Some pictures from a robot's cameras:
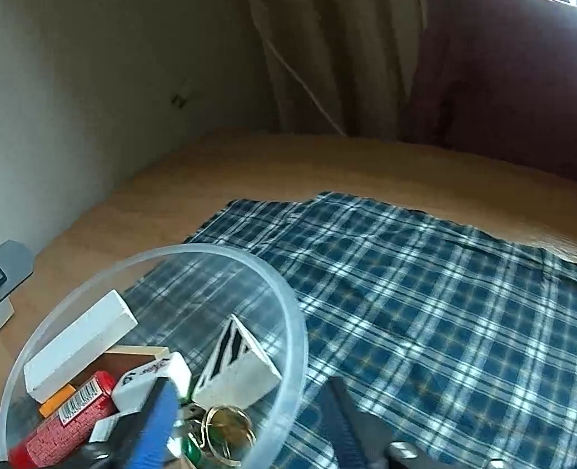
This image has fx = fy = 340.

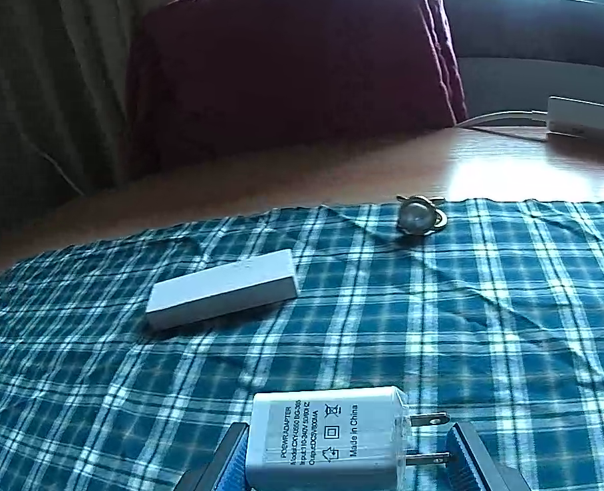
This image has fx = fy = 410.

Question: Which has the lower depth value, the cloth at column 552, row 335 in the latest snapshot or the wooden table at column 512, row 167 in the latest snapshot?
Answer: the cloth

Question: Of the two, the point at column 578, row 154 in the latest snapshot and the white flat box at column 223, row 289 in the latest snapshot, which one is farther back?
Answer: the point at column 578, row 154 in the latest snapshot

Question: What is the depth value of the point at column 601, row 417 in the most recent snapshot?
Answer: 120 mm

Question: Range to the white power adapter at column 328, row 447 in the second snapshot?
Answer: 97 mm

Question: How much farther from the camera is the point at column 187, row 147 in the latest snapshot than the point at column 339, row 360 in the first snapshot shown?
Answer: 397 mm

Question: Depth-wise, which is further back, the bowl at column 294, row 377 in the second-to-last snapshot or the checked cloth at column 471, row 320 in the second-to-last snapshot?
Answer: the checked cloth

